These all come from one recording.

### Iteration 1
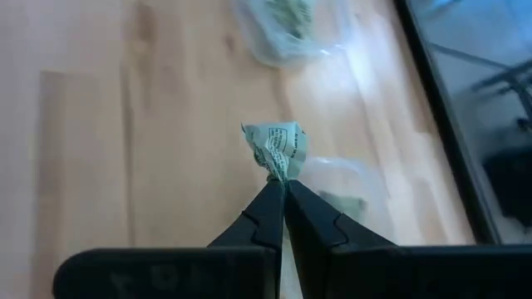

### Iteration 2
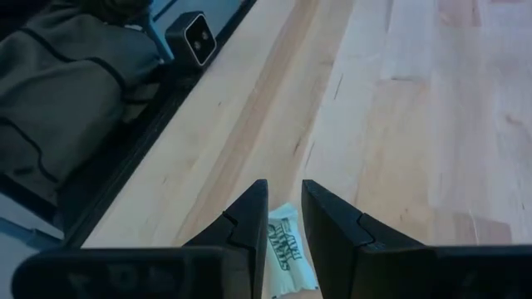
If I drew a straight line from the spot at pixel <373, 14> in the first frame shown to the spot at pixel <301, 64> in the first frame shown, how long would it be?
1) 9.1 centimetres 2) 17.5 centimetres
2) 17.5 centimetres
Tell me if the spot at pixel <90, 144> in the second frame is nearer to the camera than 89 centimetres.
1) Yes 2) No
1) Yes
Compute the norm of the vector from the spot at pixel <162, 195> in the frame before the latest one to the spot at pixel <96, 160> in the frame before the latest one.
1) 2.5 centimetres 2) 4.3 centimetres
2) 4.3 centimetres
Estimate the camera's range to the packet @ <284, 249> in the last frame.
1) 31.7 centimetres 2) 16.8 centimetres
2) 16.8 centimetres
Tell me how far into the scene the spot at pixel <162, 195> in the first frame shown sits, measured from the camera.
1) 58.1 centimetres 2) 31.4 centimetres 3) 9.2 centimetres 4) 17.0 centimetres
4) 17.0 centimetres
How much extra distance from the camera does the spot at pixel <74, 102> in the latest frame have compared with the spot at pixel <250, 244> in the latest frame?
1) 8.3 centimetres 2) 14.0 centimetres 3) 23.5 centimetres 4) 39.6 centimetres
4) 39.6 centimetres
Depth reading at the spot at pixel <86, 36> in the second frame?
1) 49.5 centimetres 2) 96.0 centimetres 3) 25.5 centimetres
1) 49.5 centimetres
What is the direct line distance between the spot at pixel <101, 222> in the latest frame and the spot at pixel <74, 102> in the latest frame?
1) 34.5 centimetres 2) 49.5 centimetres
1) 34.5 centimetres
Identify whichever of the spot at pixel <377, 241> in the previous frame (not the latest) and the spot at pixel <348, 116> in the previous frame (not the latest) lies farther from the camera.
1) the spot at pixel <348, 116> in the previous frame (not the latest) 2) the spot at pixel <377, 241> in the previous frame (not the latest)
1) the spot at pixel <348, 116> in the previous frame (not the latest)
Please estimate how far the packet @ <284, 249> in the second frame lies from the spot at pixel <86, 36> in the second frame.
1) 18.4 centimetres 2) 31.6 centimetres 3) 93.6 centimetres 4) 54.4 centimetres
4) 54.4 centimetres
